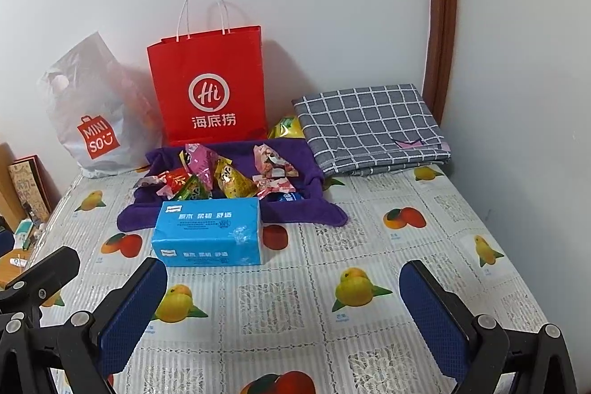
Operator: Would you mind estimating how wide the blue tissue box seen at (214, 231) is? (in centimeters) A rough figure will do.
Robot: 10 cm
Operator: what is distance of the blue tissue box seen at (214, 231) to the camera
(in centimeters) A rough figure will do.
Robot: 35 cm
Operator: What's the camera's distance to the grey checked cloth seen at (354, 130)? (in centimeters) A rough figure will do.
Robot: 59 cm
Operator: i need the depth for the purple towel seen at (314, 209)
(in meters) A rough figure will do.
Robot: 0.43 m
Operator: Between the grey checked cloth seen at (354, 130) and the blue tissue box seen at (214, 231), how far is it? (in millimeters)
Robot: 388 mm
